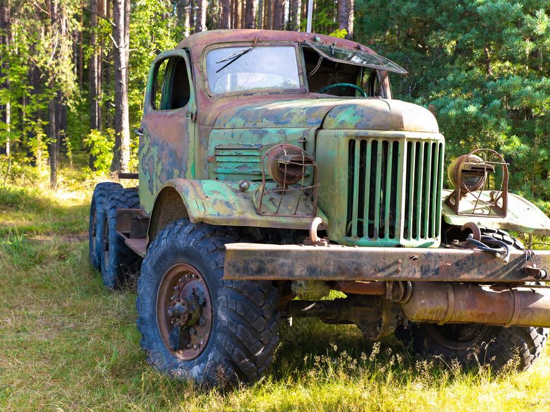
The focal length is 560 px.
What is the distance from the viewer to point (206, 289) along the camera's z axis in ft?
11.6

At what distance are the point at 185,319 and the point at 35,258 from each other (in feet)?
13.9

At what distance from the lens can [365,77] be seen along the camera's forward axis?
5.34m

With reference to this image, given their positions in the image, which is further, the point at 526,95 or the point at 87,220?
the point at 87,220

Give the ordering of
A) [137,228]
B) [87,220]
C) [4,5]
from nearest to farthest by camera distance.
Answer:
1. [137,228]
2. [87,220]
3. [4,5]

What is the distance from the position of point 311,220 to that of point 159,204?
4.20ft

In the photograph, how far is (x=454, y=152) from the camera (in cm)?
726

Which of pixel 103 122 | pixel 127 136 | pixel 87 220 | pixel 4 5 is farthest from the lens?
pixel 103 122

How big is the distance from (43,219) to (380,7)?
6858 millimetres

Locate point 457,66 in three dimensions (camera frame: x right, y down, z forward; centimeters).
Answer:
(270, -207, 835)

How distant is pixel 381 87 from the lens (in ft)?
17.7

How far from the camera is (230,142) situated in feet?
13.7

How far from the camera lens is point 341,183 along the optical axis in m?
3.44

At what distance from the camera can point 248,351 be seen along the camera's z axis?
10.8 feet

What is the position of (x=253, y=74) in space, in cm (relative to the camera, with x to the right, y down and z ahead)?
(-18, -111, 472)

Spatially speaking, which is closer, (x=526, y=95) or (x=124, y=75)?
(x=526, y=95)

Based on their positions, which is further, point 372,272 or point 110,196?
point 110,196

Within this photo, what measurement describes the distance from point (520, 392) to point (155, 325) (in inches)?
99.9

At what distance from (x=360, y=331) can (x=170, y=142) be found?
8.09 ft

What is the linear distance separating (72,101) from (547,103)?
12.9 metres

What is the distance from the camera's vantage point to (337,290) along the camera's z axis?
3311 mm

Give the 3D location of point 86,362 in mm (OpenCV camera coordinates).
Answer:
(-1372, 1142, 4048)

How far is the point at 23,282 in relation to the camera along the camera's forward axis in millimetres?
6092
